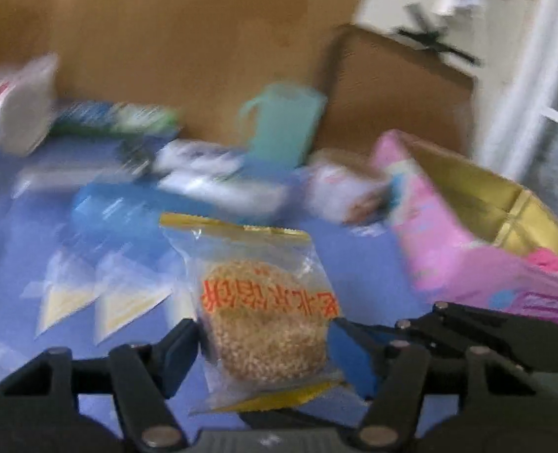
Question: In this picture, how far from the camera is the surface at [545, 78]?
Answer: 59.9 cm

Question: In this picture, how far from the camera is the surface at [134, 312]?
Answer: 20.5 cm

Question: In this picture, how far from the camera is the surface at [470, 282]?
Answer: 28.5 cm

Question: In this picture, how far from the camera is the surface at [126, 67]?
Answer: 45.4 cm

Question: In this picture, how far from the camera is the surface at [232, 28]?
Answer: 47.0 cm

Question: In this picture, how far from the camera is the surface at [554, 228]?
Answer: 47.1 cm

